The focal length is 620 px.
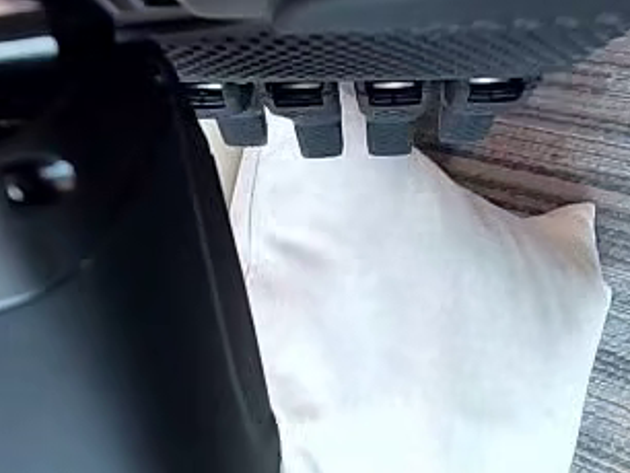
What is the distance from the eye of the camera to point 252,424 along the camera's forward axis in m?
0.075

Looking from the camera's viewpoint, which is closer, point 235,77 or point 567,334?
point 235,77

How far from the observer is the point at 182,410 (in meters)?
0.058

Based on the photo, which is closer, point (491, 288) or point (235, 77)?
point (235, 77)

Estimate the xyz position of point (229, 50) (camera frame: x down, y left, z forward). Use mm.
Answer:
(-21, 9, 70)

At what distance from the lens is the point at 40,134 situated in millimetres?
47

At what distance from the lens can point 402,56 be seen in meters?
0.076

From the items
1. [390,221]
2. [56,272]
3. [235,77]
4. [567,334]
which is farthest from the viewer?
[567,334]

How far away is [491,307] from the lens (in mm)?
351

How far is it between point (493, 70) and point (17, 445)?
0.069 meters

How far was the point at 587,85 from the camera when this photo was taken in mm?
558

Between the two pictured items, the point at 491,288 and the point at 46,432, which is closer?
the point at 46,432

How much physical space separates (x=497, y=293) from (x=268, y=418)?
0.948 feet

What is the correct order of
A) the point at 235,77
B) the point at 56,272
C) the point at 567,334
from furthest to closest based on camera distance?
the point at 567,334, the point at 235,77, the point at 56,272

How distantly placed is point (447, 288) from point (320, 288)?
7.4 centimetres

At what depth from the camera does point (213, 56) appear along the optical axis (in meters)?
0.072

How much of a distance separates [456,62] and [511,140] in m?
0.537

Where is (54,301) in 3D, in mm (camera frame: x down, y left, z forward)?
(5, 20, 48)

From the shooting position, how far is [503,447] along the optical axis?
1.221 feet

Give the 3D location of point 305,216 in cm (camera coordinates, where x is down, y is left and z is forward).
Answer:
(-0.9, 0.4, 29.1)

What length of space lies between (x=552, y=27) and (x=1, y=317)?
0.060m

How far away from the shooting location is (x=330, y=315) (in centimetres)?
29.5

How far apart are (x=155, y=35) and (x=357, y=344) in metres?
0.251
